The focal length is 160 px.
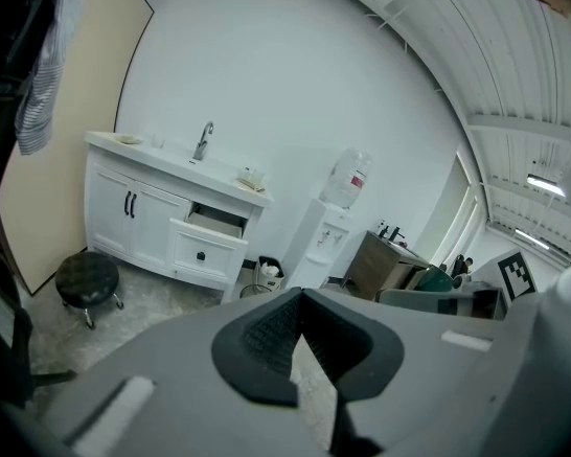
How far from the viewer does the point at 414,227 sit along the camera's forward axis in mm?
1769

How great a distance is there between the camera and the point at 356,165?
39.28 inches

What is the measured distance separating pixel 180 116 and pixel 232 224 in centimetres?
82.1

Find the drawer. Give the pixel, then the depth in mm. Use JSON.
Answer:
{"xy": [200, 252], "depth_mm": 548}

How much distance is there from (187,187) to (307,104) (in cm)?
98.4

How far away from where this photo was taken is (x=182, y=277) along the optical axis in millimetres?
808

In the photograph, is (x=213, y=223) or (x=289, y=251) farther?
(x=289, y=251)

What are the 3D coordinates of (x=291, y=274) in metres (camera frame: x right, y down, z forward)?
(0.042, 0.361, 1.215)

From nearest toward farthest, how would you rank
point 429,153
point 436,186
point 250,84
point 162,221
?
point 162,221
point 250,84
point 429,153
point 436,186

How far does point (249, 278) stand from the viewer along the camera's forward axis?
52.23 inches

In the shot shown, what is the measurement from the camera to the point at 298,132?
101.6 cm

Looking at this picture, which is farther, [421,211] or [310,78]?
[421,211]

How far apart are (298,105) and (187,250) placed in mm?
1130

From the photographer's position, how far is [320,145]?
1088 mm

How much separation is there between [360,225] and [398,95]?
4.571ft

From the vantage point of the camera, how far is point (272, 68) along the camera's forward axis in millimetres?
776

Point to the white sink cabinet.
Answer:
[149,246]

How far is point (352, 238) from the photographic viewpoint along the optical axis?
5.107 ft

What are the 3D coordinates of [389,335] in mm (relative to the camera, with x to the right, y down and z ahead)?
(37, 40, 45)
